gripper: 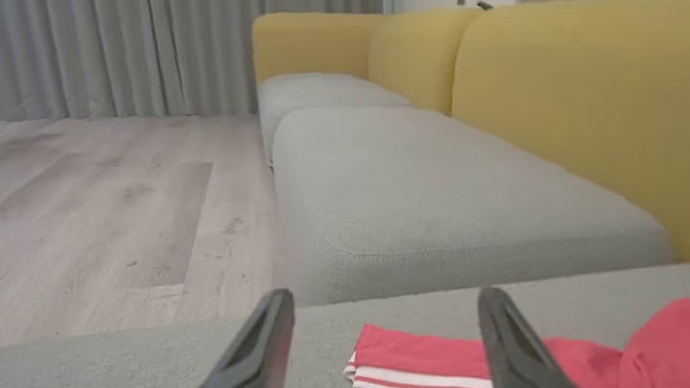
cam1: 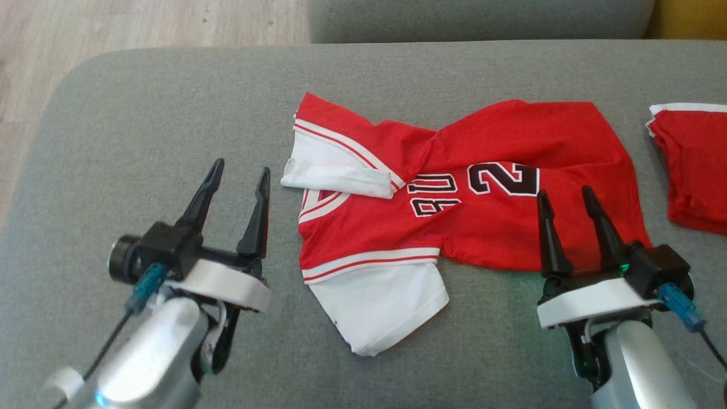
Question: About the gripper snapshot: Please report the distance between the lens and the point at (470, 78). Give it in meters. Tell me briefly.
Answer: I'd say 1.49 m.

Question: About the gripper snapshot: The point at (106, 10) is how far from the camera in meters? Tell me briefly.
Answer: Close to 3.19 m.

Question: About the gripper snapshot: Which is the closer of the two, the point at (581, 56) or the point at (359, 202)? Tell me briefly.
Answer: The point at (359, 202) is in front.

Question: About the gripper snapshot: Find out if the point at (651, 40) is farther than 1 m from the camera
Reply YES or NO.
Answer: NO.

